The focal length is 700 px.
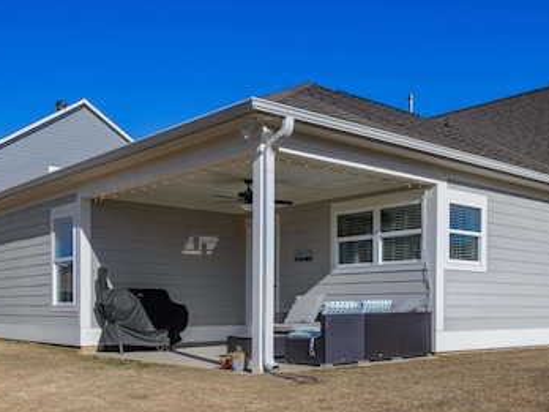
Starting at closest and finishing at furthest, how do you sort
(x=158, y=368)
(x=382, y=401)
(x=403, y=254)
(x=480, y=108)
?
1. (x=382, y=401)
2. (x=158, y=368)
3. (x=403, y=254)
4. (x=480, y=108)

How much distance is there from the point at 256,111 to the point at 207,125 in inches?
33.0

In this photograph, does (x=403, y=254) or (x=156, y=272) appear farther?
(x=156, y=272)

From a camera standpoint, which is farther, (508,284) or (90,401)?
(508,284)

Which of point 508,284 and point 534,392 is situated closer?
point 534,392

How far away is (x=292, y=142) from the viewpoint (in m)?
7.92

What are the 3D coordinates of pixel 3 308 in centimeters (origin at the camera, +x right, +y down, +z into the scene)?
(-506, 193, 1365)

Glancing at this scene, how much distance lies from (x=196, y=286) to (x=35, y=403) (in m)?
6.71

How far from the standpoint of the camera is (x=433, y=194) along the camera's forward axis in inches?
379

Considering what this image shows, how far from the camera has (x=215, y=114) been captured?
7.66 metres

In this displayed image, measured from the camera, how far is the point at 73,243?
11.4 metres

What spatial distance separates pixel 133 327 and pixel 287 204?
10.1ft

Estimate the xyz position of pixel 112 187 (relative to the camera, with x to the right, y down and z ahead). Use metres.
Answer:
(-2.32, -0.27, 10.37)

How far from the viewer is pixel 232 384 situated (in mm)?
6673

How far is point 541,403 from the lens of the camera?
5.53 metres

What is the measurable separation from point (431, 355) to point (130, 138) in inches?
754

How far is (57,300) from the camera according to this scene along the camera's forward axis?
38.5 feet

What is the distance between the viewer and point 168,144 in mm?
8766

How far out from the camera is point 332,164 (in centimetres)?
855

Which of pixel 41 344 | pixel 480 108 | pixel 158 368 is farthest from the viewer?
pixel 480 108

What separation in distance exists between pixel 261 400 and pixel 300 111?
320 cm

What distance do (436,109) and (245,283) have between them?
12.0 metres

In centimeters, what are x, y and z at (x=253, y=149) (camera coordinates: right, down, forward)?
(-23, -63, 781)
